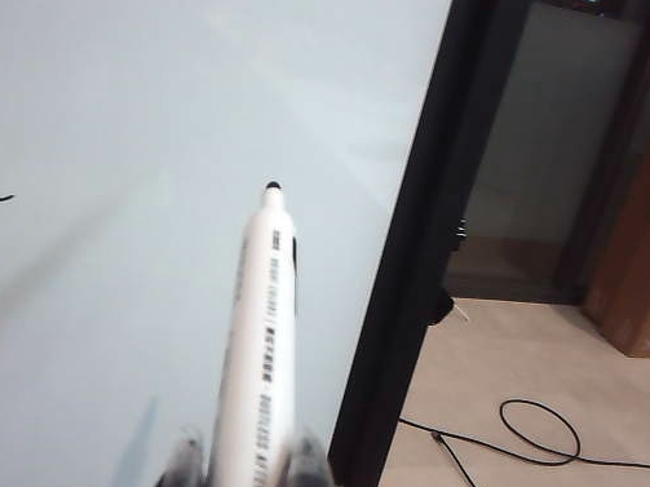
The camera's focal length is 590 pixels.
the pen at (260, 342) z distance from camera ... 12 cm.
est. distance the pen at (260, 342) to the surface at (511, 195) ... 247 cm.
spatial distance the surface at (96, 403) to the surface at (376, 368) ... 17 cm.
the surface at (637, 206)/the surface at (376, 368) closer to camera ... The surface at (376, 368).
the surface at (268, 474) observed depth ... 9 cm.
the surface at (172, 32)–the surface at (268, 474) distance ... 24 cm.
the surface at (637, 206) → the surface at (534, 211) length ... 39 cm.
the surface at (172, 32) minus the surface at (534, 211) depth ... -224 cm.
